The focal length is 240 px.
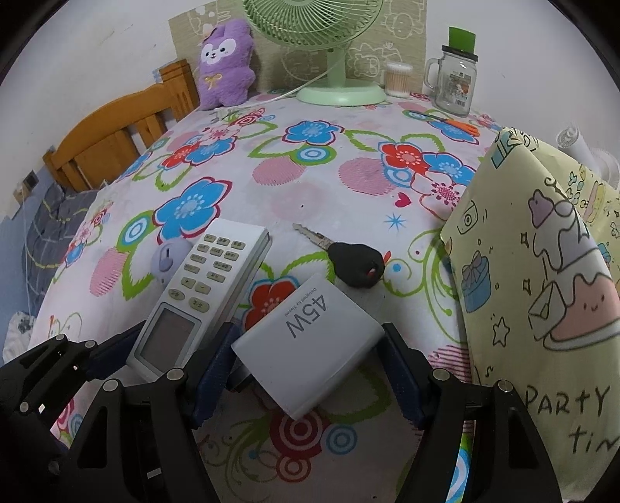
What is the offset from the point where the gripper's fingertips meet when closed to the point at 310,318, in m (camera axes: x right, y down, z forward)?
(0.000, -0.013, -0.026)

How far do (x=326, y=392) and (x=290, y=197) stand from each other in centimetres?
15.5

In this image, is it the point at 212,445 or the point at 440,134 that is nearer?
the point at 212,445

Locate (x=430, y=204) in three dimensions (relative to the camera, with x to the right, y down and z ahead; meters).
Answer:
(0.104, -0.052, 0.180)

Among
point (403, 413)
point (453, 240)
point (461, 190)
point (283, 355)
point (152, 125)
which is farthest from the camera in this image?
point (152, 125)

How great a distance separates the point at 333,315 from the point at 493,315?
7.7 cm

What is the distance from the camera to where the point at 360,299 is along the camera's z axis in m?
0.138

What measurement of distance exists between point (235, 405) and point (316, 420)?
0.142ft

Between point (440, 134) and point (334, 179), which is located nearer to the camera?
point (334, 179)

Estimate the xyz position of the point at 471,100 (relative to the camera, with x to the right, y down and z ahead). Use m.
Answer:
(0.308, -0.312, 0.288)

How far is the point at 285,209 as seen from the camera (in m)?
0.188

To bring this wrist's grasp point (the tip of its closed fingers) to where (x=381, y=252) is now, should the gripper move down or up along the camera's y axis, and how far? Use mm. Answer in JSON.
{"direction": "up", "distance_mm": 45}

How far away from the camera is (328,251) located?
159 mm

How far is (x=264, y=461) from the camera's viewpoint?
0.291ft

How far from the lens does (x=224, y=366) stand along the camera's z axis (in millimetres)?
92

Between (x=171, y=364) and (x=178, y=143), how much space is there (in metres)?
0.357

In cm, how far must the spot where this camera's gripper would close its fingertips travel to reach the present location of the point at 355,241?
7.0

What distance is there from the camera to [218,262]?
138 mm

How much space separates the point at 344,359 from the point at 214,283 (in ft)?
0.275

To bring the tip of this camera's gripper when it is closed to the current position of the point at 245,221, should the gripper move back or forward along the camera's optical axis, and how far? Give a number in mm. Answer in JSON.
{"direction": "forward", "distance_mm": 54}

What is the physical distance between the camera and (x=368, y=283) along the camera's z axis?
0.140m

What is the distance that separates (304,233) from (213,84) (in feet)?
1.437

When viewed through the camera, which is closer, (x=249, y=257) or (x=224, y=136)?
(x=249, y=257)

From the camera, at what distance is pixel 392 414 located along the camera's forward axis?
0.098 meters

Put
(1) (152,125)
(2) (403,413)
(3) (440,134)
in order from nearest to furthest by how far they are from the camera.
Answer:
(2) (403,413) < (3) (440,134) < (1) (152,125)

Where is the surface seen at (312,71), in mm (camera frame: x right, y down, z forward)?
(11, -443, 413)

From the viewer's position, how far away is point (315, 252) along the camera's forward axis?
0.526 ft
